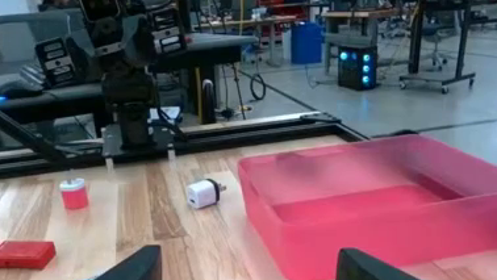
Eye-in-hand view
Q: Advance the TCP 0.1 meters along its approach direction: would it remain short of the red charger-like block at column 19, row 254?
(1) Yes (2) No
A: (1)
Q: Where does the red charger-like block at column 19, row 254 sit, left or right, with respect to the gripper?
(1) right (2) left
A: (2)
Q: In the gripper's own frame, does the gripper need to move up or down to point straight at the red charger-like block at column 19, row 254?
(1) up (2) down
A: (2)
